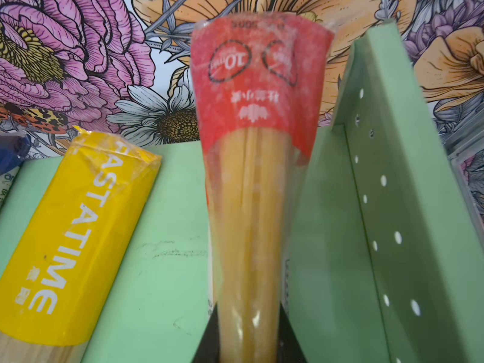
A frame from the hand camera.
true width of the yellow packet at (49, 296): 3.2 inches.
the yellow packet at (49, 296) distance from lens: 5.7 inches.
